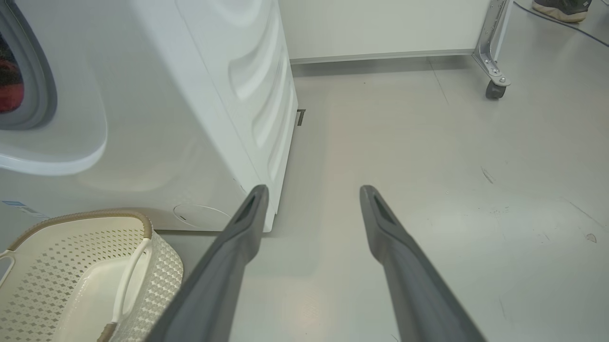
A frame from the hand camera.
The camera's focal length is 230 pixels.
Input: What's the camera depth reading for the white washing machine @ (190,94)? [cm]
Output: 23.5cm
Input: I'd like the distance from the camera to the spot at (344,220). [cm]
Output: 50.4cm
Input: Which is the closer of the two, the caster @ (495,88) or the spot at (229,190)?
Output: the spot at (229,190)
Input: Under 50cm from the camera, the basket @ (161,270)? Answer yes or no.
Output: yes
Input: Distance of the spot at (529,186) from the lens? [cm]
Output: 48.2cm
